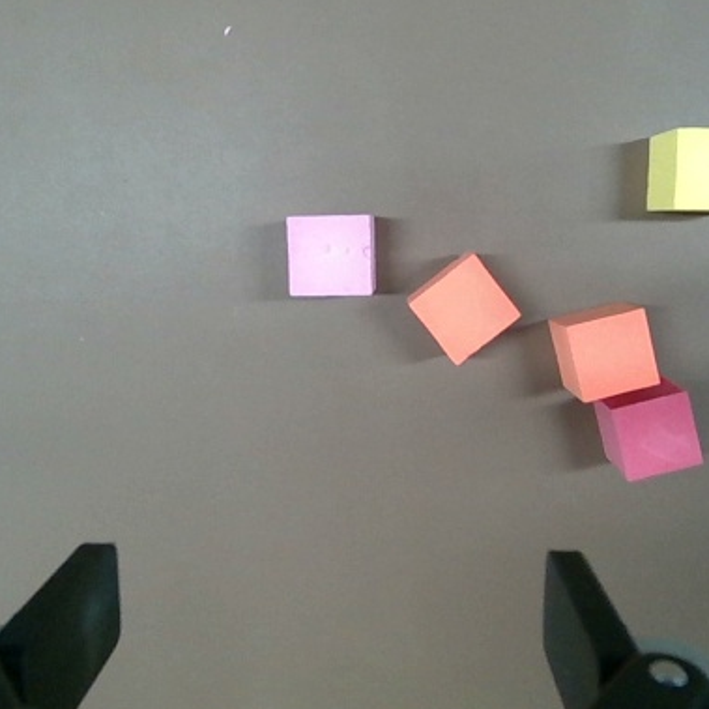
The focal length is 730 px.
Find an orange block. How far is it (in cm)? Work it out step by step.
Location: (461, 305)
Endpoints: (437, 273), (490, 342)
Apparent size = √((490 - 437)² + (342 - 273)²) = 87 px
True size ≈ 6.5 cm
Distance from the camera = focal length · true size / apparent size = 730 · 6.5 / 87 = 54.5 cm
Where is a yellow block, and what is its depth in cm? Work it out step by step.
Location: (706, 171)
Endpoints: (706, 128), (706, 210)
Apparent size = 210 - 128 = 82 px
True size ≈ 5.9 cm
Distance from the camera = focal length · true size / apparent size = 730 · 5.9 / 82 = 52.5 cm
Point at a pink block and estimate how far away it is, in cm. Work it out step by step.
Location: (648, 427)
Endpoints: (638, 392), (659, 473)
Apparent size = √((659 - 638)² + (473 - 392)²) = 84 px
True size ≈ 6.5 cm
Distance from the camera = focal length · true size / apparent size = 730 · 6.5 / 84 = 56.5 cm
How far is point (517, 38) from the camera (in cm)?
57.7
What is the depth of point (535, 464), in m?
0.617
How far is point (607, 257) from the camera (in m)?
0.596
